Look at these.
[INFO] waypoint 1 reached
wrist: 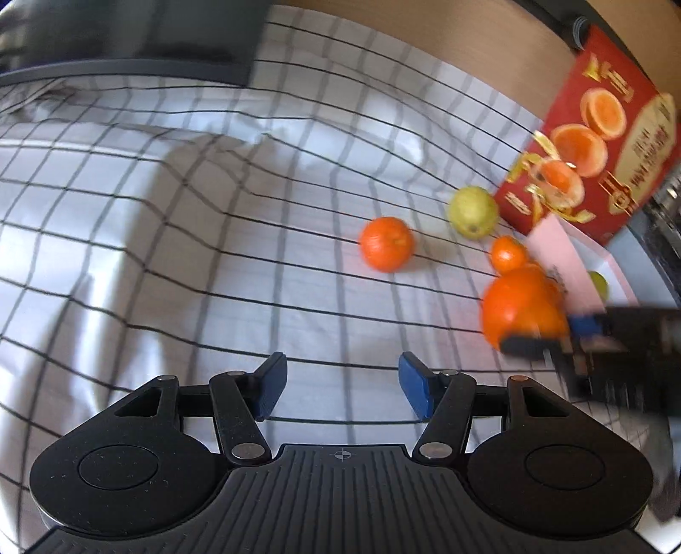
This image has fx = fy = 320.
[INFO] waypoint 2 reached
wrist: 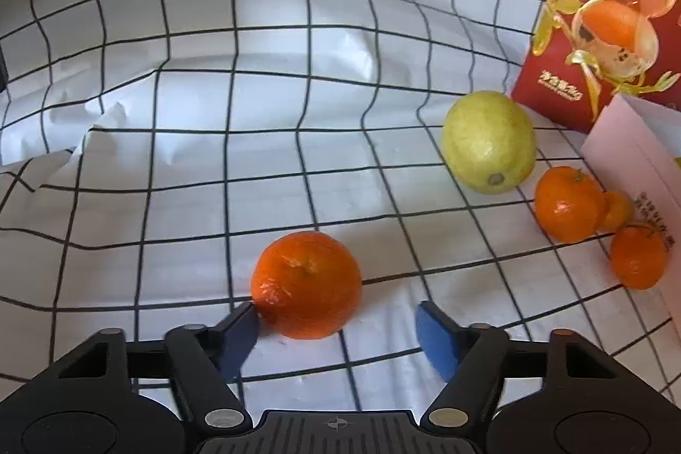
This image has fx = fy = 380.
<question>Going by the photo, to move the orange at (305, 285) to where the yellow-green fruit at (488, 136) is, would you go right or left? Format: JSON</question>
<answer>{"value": "right"}</answer>
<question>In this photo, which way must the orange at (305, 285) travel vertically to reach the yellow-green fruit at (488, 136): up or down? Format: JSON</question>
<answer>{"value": "up"}</answer>
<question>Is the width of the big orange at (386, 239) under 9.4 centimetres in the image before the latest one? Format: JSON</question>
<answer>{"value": true}</answer>
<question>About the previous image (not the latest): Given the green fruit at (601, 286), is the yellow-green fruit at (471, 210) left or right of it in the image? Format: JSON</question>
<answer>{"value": "left"}</answer>
